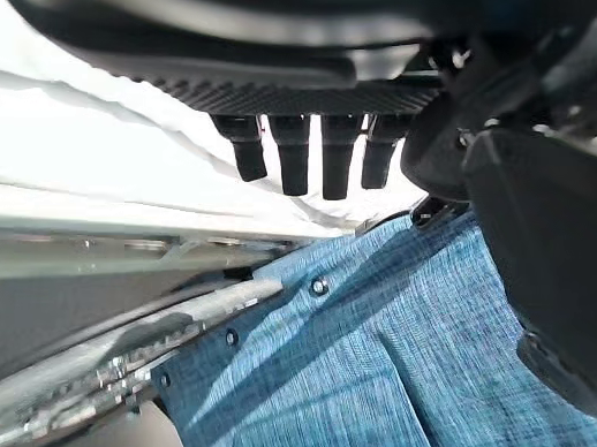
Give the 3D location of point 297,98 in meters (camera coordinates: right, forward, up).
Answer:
(0.000, 0.071, 0.025)

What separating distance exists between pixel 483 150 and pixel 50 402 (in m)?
0.270

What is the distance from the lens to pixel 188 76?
0.217 ft

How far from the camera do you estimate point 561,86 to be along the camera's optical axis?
5.5cm

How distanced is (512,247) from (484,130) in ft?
0.070

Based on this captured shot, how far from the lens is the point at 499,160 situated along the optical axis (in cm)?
5.7

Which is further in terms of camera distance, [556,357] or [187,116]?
[187,116]

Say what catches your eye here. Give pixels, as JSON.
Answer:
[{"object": "blue cloth", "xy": [401, 383]}]

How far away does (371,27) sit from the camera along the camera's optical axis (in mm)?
52

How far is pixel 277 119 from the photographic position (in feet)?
0.327

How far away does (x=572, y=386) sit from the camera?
0.208 ft

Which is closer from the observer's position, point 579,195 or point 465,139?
point 579,195

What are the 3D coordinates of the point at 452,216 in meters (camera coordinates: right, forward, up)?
(0.099, 0.219, 0.005)

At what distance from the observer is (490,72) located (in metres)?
0.057

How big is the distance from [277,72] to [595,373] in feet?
0.263

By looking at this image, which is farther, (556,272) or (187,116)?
(187,116)

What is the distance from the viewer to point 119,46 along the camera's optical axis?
59 millimetres
